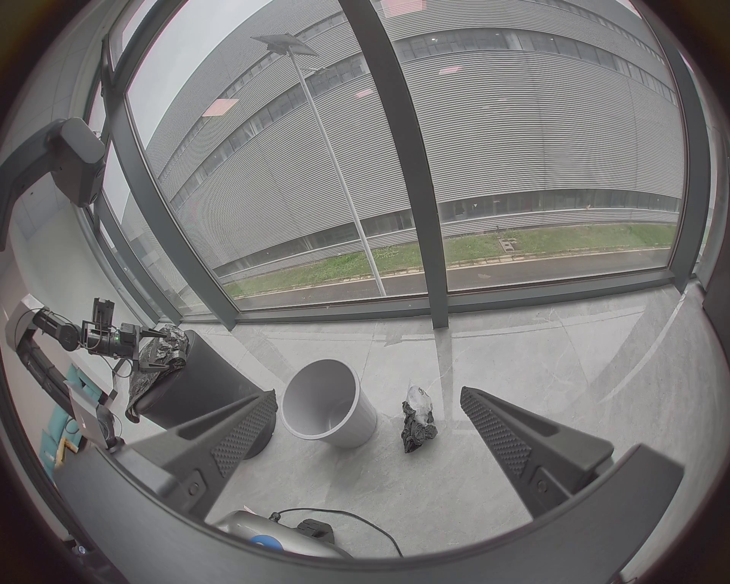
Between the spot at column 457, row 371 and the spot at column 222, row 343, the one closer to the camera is the spot at column 457, row 371.
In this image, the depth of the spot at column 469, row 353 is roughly 645 mm.
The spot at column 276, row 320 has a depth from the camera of 1191 mm.
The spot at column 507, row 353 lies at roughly 582 mm from the camera.
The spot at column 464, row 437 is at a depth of 446 mm.
